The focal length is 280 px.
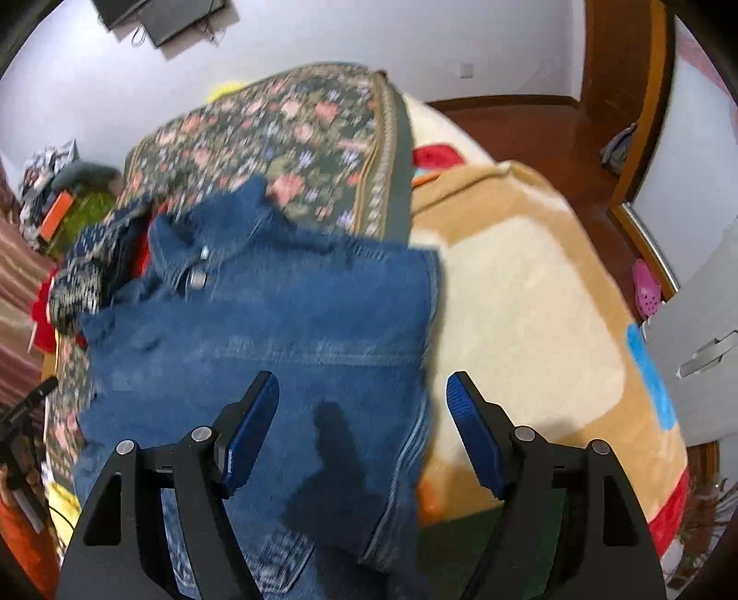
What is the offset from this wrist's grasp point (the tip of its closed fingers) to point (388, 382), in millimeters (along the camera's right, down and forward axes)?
(16, 11, 42)

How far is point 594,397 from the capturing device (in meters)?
0.142

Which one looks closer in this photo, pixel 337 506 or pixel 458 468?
pixel 337 506

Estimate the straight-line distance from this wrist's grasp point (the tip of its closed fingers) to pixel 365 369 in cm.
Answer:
5.0

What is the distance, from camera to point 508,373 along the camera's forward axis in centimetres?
17.3

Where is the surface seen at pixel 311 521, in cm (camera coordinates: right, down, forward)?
(-2.6, 11.4, 11.8)

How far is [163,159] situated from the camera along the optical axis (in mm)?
495

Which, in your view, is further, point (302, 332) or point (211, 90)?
point (211, 90)

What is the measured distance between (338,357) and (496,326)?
0.115 metres

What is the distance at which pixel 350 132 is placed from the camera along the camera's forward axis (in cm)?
43.0

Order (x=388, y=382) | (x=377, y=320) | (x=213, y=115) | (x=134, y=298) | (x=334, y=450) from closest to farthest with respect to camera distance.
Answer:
1. (x=334, y=450)
2. (x=388, y=382)
3. (x=377, y=320)
4. (x=134, y=298)
5. (x=213, y=115)

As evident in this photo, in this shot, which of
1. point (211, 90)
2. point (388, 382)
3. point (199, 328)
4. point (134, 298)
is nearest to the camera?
point (388, 382)

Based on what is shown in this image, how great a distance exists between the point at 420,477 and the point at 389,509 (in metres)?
0.039

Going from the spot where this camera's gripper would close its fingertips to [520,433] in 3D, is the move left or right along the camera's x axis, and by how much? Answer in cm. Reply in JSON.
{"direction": "right", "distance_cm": 4.6}

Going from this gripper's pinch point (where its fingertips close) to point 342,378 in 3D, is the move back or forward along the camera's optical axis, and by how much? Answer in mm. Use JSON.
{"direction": "forward", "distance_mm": 47}

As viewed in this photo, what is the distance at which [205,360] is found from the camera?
0.693ft

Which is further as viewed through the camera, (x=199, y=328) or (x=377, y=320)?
(x=199, y=328)

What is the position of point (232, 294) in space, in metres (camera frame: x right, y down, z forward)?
(-0.124, -0.010, 0.256)

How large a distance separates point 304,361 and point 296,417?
0.142 ft

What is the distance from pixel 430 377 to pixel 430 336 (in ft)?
0.095

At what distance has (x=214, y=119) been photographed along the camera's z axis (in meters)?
0.541

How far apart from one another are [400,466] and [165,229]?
34.1cm

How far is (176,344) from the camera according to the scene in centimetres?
23.3

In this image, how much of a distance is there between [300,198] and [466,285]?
214mm

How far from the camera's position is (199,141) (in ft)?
1.673

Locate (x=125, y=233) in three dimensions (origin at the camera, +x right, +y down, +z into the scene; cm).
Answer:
(-38.1, -11.6, 33.5)

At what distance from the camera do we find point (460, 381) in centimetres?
10.2
